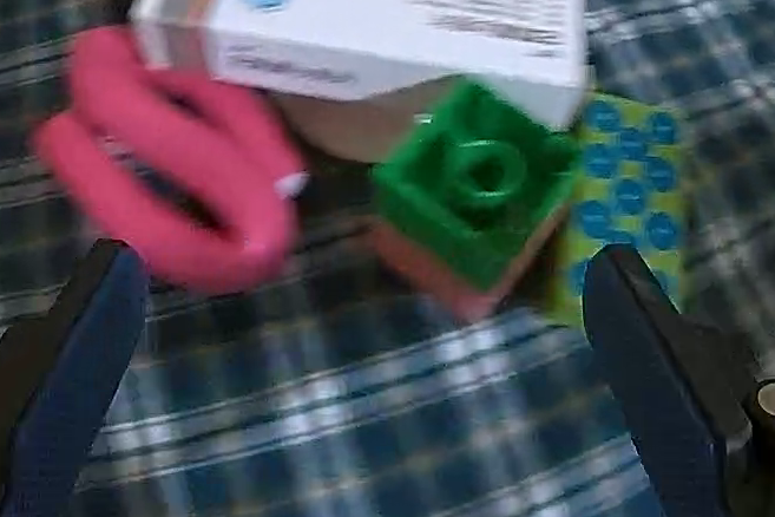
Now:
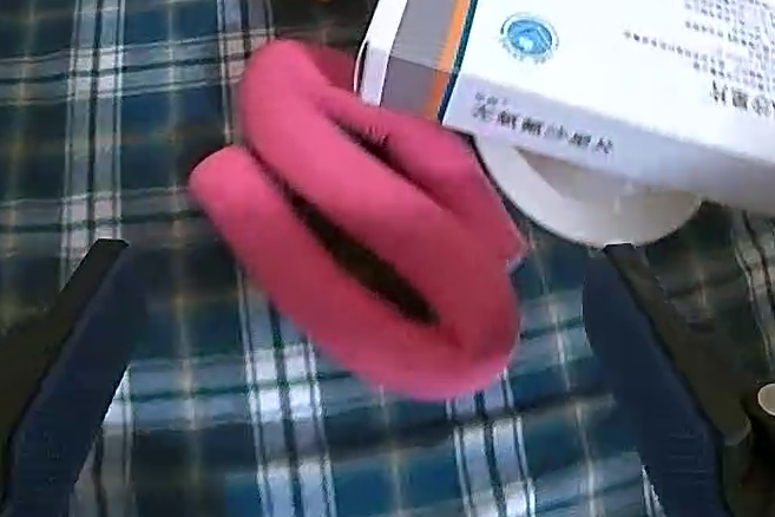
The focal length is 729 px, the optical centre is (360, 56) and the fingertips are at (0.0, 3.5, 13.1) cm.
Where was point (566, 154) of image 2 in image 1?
[324, 90]
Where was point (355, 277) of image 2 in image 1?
[162, 204]
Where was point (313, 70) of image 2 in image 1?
[121, 47]
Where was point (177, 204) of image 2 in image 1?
[38, 168]
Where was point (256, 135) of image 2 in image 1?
[78, 102]
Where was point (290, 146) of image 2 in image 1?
[102, 107]
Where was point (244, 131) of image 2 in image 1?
[71, 101]
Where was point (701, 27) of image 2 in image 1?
out of view
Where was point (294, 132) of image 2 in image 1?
[104, 96]
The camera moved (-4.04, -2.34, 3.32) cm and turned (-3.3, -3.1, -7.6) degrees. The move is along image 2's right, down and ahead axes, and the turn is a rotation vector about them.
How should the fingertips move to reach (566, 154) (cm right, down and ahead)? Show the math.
Same point in image 1: (324, 90)
Lens distortion: small
Without the rotation = (324, 90) rotated by (3.3, 3.1, 7.6) degrees = (362, 46)
Parallax in x = 362 - 566 = -204 px
Pixels from centre = 362 - 360 = 2 px
Depth = (focal length * move right - pixels from centre * move ahead) / parallax = (729 * (-4.04) - 2 * 3.32) / (-204) = (-2945.16 - 6.64) / (-204) = -2951.8 / (-204) = 14.5 cm
Right of the camera: about 4.3 cm
Down from the camera: about 2.0 cm
Offset = (right, down, depth) - fingertips = (4.3, 2.0, 14.5) - (0.0, 3.5, 13.1) = (4.3, -1.5, 1.4) cm
If I closed now, would that point be between the fingertips? no
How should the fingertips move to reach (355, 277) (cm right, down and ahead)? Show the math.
Same point in image 1: (162, 204)
Lens distortion: small
Without the rotation = (162, 204) rotated by (3.3, 3.1, 7.6) degrees = (191, 135)
Parallax in x = 191 - 355 = -164 px
Pixels from centre = 191 - 360 = -169 px
Depth = (focal length * move right - pixels from centre * move ahead) / parallax = (729 * (-4.04) - (-169) * 3.32) / (-164) = (-2945.16 - (-561.08)) / (-164) = -2384.08 / (-164) = 14.5 cm
Right of the camera: about -0.1 cm
Down from the camera: about 4.6 cm
Offset = (right, down, depth) - fingertips = (-0.1, 4.6, 14.5) - (0.0, 3.5, 13.1) = (-0.1, 1.1, 1.4) cm
If I closed now, would that point be between the fingertips? maybe
